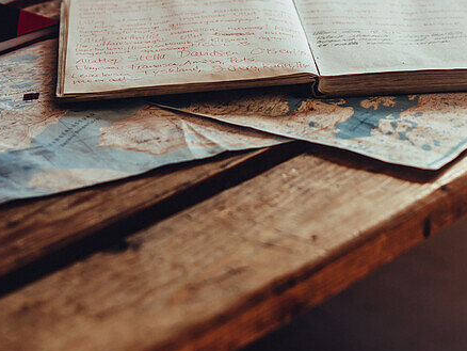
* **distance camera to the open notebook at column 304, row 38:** 4.4 ft.
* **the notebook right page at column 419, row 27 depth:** 4.4 ft.
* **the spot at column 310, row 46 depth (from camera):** 4.3 ft.
